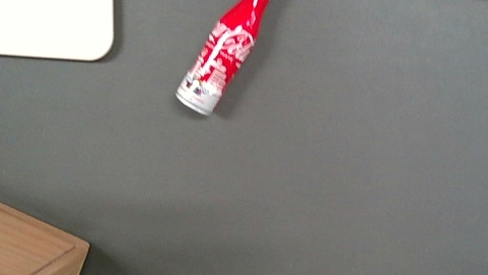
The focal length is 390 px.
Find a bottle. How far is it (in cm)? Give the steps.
Position in the image: (230, 43)
Opposite edges: (212, 30), (248, 52)
Span in the image = sqrt((248 - 212)**2 + (52 - 30)**2) = 42 px
Physical span ~ 5.1 cm
Depth = focal length * physical span / span in the image = 390 * 5.1 / 42 = 47.4 cm
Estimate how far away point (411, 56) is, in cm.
51.1
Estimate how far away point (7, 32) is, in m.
0.525
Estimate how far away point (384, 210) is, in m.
0.556
